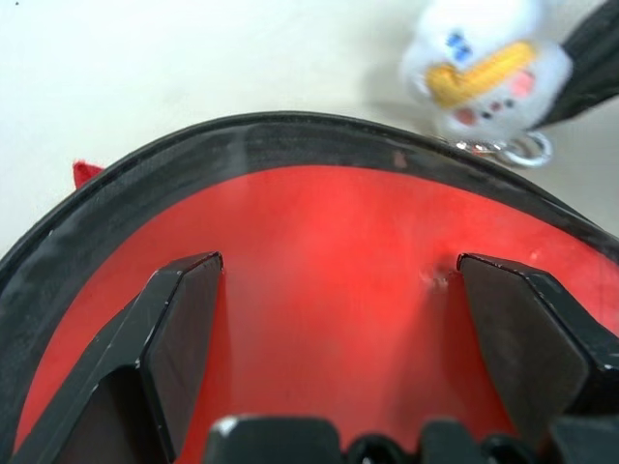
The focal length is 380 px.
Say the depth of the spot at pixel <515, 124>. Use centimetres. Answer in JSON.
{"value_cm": 14.5}
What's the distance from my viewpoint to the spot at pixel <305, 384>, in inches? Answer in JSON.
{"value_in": 3.6}
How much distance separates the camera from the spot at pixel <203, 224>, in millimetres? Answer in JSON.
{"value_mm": 113}
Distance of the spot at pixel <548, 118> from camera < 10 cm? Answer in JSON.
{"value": false}
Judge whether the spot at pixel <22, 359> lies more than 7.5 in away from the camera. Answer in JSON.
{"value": false}
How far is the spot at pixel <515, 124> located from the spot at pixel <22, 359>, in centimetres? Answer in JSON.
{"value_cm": 17.2}
